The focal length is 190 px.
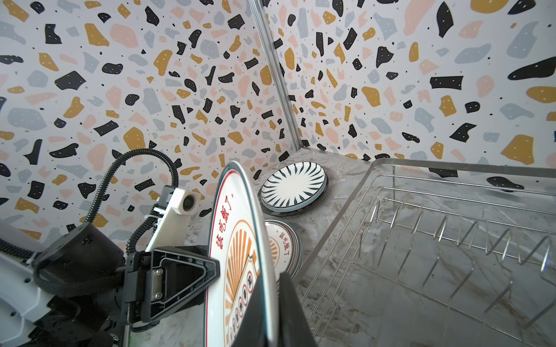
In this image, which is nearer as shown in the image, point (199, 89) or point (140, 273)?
point (140, 273)

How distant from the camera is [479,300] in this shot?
0.873 ft

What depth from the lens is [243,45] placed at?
700mm

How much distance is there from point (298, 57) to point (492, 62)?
48.2 cm

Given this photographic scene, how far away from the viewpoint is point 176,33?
1.960ft

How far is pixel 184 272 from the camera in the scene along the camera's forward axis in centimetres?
21.2

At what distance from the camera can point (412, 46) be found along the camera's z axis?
1.331ft

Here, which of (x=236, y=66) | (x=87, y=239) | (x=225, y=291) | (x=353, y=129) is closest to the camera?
(x=225, y=291)

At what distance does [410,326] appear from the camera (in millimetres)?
268

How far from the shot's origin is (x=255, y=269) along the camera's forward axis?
0.117 metres

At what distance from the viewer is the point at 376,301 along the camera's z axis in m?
0.306

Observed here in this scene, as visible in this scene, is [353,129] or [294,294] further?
[353,129]

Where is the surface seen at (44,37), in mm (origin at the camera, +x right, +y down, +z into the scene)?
(-551, -303, 466)

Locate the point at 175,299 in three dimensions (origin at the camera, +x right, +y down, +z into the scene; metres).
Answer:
(-0.100, 0.121, 0.196)

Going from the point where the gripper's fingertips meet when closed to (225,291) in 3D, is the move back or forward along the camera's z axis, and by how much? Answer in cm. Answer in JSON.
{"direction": "forward", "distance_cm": 7.5}

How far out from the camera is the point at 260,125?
80.5 centimetres

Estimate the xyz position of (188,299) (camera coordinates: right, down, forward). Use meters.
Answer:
(-0.085, 0.118, 0.193)

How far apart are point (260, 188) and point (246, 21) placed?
1.823ft

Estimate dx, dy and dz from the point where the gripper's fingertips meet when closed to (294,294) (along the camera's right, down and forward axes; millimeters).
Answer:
(9, -5, -17)

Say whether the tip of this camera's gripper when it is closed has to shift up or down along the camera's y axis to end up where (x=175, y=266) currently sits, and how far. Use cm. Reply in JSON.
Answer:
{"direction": "down", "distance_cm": 4.5}

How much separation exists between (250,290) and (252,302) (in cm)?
5.3

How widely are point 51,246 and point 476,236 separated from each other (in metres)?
0.620

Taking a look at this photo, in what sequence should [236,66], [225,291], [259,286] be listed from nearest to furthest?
1. [259,286]
2. [225,291]
3. [236,66]

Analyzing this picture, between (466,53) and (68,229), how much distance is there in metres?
1.025

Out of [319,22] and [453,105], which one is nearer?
[453,105]

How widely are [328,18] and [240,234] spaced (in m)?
0.589

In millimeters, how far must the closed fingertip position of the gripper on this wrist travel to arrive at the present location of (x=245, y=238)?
51
